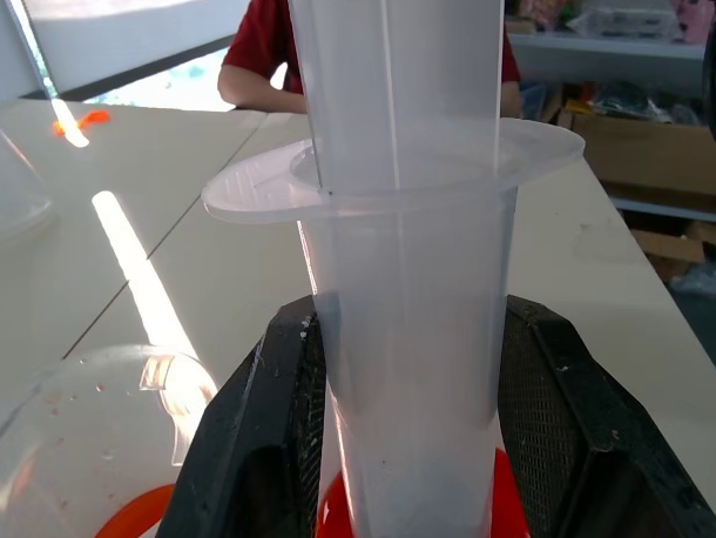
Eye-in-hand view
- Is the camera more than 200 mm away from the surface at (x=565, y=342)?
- No
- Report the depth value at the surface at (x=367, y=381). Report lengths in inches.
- 3.3 in
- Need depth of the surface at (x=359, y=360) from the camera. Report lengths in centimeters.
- 8.4 cm
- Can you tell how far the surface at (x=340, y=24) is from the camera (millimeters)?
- 63 mm
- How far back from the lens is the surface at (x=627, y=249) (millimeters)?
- 395 mm
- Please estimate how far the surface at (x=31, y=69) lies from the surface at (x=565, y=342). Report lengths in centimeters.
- 113.0 cm
